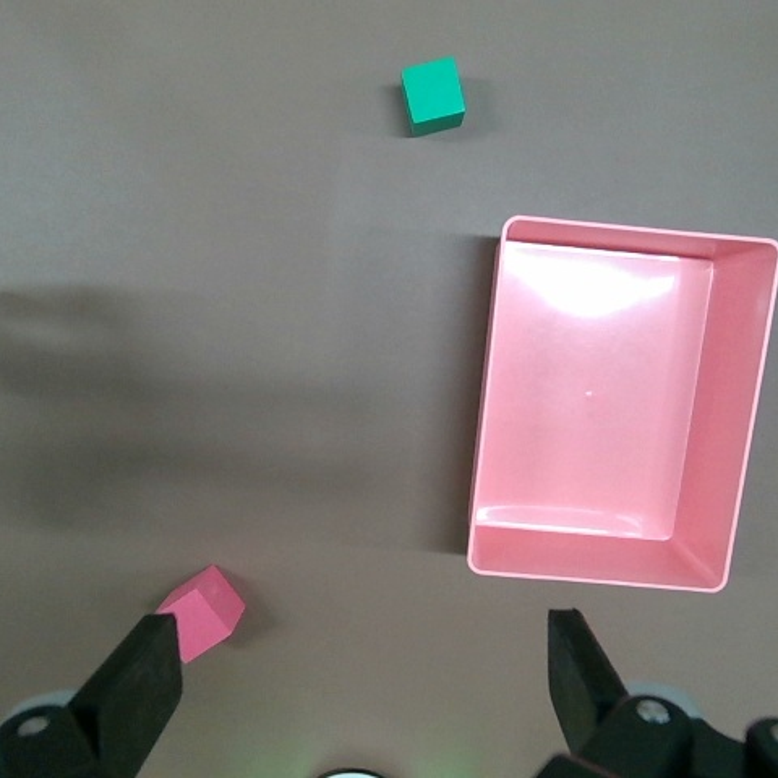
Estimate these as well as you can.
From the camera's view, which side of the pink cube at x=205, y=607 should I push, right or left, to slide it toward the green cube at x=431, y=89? Left
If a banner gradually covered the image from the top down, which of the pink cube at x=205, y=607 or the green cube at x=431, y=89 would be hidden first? The green cube
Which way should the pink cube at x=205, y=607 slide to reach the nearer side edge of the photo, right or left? Left
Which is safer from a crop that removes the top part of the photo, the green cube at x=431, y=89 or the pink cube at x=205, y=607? The pink cube
